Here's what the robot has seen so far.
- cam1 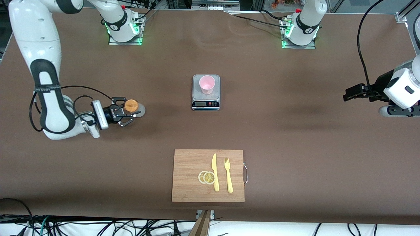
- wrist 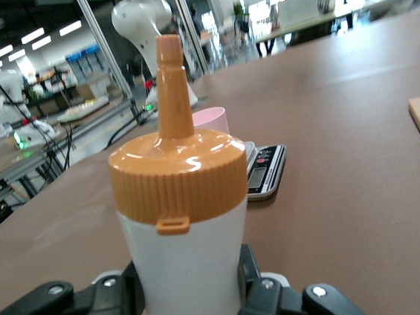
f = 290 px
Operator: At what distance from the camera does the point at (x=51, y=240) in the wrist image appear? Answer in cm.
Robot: 53 centimeters
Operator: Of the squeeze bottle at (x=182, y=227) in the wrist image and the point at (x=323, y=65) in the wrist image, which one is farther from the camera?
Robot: The point at (x=323, y=65) in the wrist image
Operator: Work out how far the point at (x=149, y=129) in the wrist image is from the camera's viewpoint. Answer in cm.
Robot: 99 centimeters
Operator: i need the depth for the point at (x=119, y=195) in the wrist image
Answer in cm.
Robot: 9 centimeters
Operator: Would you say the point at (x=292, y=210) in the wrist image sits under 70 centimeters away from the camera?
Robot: Yes
